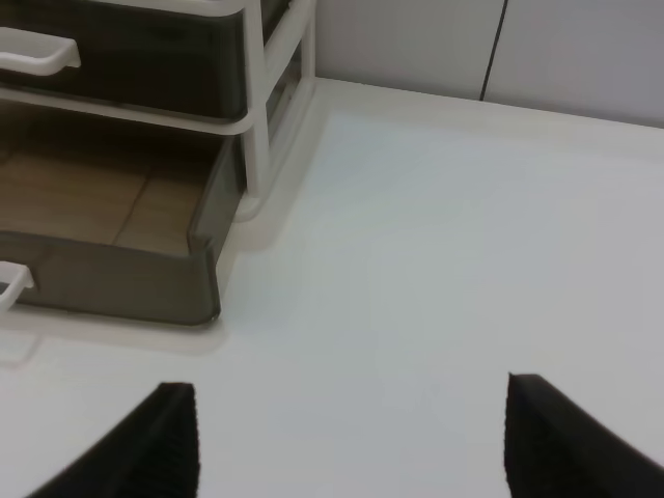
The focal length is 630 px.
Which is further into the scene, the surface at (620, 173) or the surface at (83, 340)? the surface at (620, 173)
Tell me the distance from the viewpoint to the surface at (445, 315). approximately 450 mm
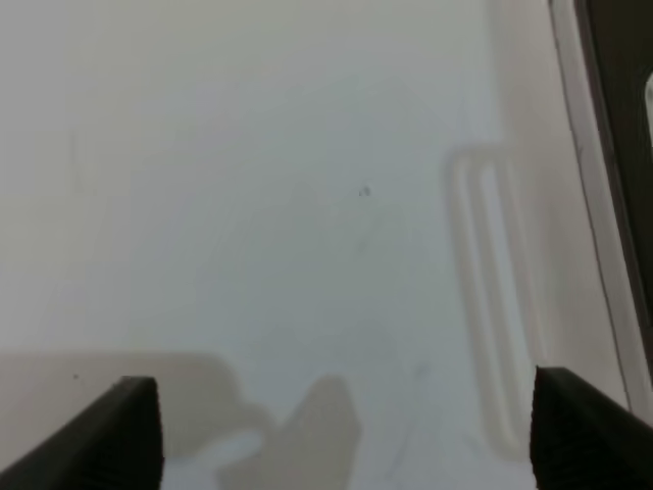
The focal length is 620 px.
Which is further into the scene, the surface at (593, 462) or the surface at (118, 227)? the surface at (118, 227)
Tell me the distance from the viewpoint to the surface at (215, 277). approximately 172 mm
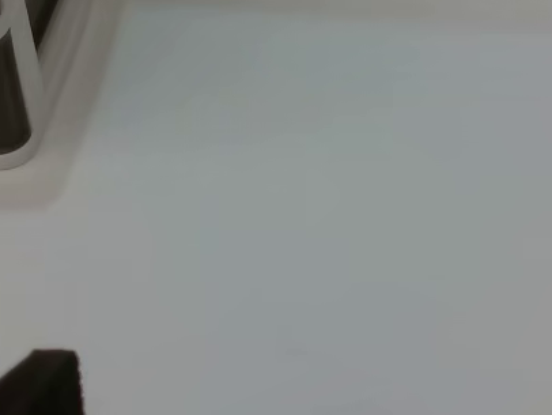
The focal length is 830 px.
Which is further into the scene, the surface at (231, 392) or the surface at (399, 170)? the surface at (399, 170)
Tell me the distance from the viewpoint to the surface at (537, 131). approximately 532 mm
